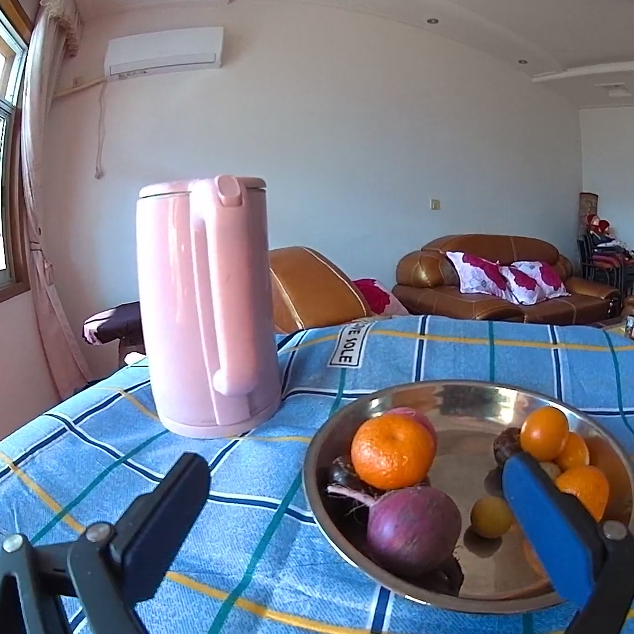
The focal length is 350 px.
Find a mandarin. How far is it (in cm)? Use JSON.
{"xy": [393, 451], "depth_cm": 19.1}
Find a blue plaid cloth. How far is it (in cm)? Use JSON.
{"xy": [261, 616], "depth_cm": 14.4}
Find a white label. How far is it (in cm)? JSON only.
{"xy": [347, 354], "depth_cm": 38.5}
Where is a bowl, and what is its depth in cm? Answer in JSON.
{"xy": [470, 412], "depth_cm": 31.8}
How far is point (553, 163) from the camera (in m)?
3.221
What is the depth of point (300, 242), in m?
2.382
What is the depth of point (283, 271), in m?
1.312
